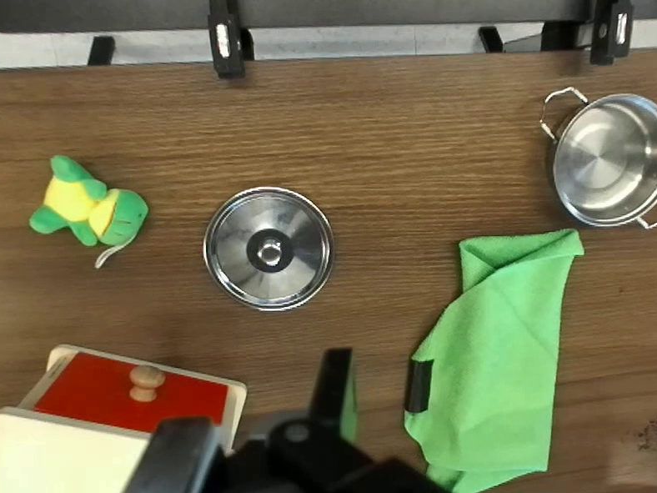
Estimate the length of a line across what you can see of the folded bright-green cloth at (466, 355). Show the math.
Actual size ≈ 12.5 cm
Endpoints: (418, 347), (557, 371)
Size in pixels = sqrt((557 - 418)^2 + (371 - 347)^2) = 141 px
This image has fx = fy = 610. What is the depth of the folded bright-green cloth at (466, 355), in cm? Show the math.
Distance from the camera = focal length * actual size / size in pixels = 610 * 12.5 / 141 = 54.1 cm
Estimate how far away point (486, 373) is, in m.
0.516
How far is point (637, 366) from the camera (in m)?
0.555
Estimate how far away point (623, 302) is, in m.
0.529
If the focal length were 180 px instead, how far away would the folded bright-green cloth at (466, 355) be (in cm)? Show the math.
Distance from the camera = focal length * actual size / size in pixels = 180 * 12.5 / 141 = 16.0 cm
